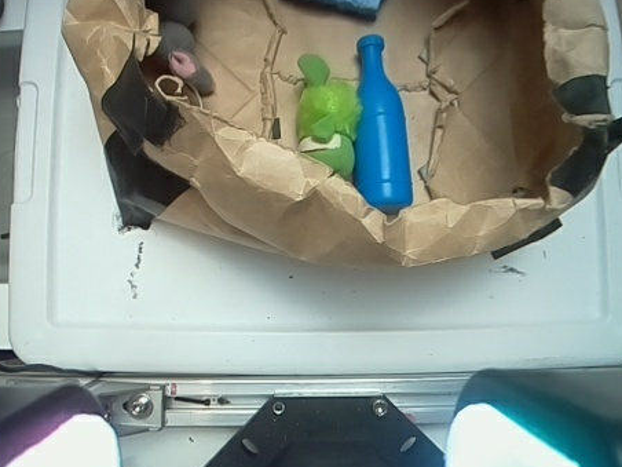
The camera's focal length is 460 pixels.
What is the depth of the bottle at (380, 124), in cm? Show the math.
Physical span ≈ 2.8 cm
Opposite edges: (359, 124), (406, 124)
Span in the image = 406 - 359 = 47 px
Distance = focal length * physical span / span in the image = 460 * 2.8 / 47 = 27.4 cm
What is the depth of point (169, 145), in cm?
18.4
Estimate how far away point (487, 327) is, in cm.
27.6
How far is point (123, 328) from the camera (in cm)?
28.2
